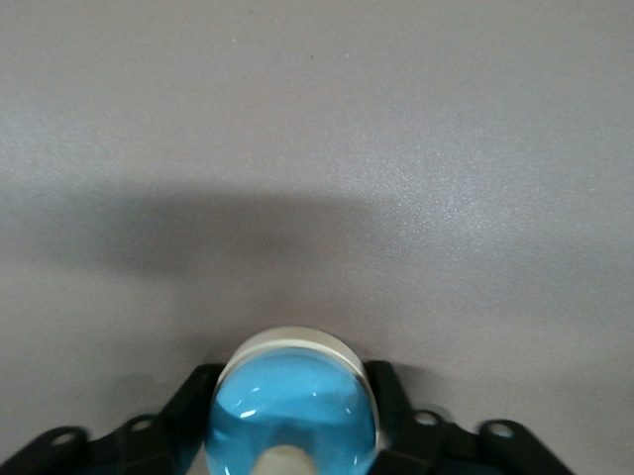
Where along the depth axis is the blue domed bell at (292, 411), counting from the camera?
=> 4.6 in
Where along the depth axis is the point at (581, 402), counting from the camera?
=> 5.8 in
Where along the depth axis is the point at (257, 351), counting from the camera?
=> 5.3 in
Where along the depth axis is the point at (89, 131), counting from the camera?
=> 5.6 in
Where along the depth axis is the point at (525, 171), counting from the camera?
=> 5.6 in
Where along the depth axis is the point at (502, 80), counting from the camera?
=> 5.5 in
